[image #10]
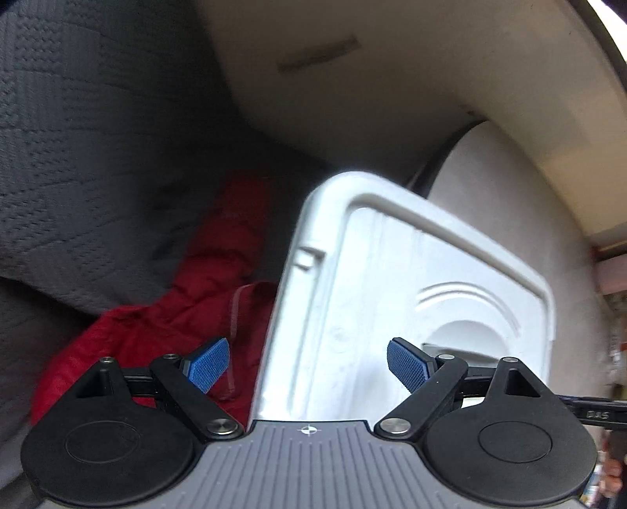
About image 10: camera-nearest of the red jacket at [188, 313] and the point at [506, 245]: the point at [506, 245]
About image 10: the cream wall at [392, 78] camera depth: 318 mm
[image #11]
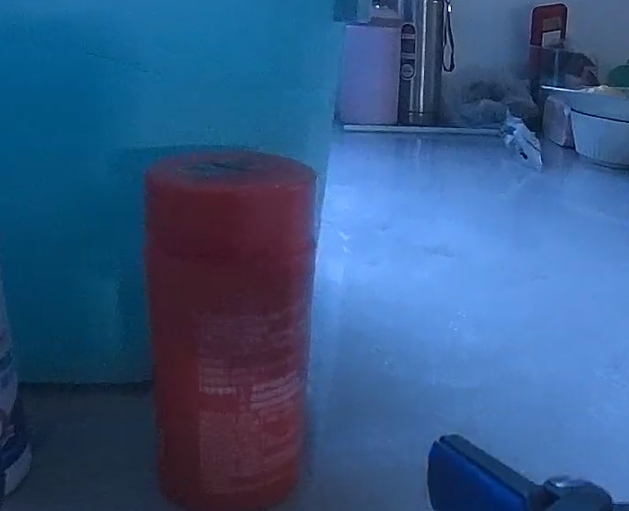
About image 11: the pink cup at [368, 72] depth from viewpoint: 856 mm
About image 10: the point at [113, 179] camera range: 294 mm
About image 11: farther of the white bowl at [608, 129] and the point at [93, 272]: the white bowl at [608, 129]
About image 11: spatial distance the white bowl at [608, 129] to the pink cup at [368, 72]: 325 mm
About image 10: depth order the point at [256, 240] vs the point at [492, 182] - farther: the point at [256, 240]
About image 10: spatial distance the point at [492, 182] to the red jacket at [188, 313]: 379 mm
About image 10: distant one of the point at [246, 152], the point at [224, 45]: the point at [246, 152]
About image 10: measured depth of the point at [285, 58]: 326 mm
